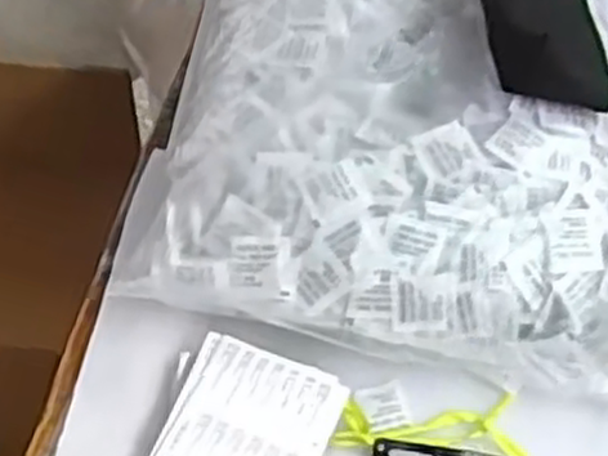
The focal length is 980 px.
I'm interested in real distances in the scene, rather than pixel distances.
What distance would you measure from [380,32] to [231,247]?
9.14 inches

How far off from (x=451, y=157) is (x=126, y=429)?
287 mm

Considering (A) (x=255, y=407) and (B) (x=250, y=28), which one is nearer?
(A) (x=255, y=407)

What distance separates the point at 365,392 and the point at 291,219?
0.127 m

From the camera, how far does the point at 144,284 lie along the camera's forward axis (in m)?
0.650

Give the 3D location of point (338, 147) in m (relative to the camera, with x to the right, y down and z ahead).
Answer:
(0.024, -0.056, 0.686)

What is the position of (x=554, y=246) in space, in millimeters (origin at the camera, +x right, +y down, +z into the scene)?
(169, 13, 664)

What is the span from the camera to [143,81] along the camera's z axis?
4.868ft

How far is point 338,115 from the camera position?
2.324 ft

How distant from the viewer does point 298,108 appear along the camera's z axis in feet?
2.351

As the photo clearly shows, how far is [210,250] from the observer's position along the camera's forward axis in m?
0.669

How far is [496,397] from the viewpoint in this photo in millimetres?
670

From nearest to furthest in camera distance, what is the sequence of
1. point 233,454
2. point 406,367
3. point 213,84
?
1. point 233,454
2. point 406,367
3. point 213,84

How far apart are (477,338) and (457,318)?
1.8cm

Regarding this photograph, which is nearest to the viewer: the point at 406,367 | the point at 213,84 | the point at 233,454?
the point at 233,454

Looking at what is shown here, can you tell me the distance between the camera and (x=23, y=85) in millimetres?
1157

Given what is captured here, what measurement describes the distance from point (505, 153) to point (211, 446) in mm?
287

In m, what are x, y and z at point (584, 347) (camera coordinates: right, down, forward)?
(0.189, 0.080, 0.665)

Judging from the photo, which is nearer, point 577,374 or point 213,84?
point 577,374

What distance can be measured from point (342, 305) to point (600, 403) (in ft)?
0.614

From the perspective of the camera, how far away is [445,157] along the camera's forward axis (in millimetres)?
690

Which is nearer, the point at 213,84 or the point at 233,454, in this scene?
the point at 233,454

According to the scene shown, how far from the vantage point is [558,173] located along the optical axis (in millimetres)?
693
